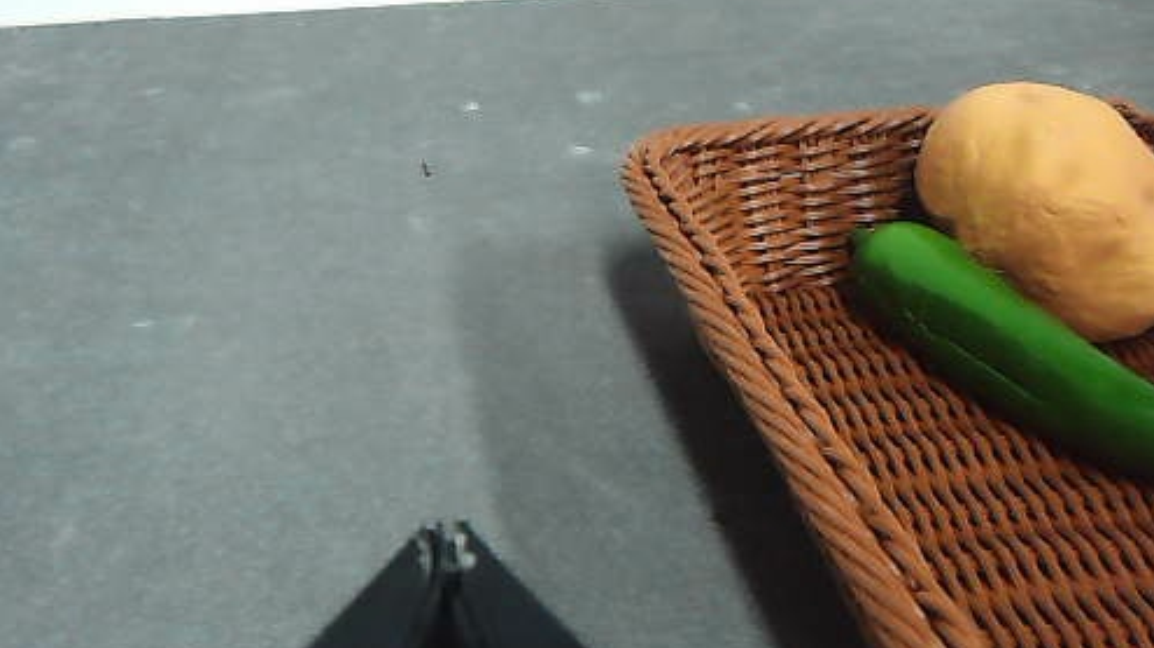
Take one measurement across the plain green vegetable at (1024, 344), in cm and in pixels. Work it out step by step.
Real size ≈ 3.1 cm
Opposite edges: (984, 402), (1047, 312)
Apparent size = √((1047 − 984)² + (402 − 312)²) = 110 px
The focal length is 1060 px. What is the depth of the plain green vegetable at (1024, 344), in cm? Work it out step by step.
Depth = focal length × real size ÷ apparent size = 1060 × 3.1 ÷ 110 = 29.9 cm
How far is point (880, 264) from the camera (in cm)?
34.3
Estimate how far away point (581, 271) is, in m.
0.421
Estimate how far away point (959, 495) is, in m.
0.288
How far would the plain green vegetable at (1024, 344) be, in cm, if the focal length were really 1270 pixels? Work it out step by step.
Depth = focal length × real size ÷ apparent size = 1270 × 3.1 ÷ 110 = 35.8 cm
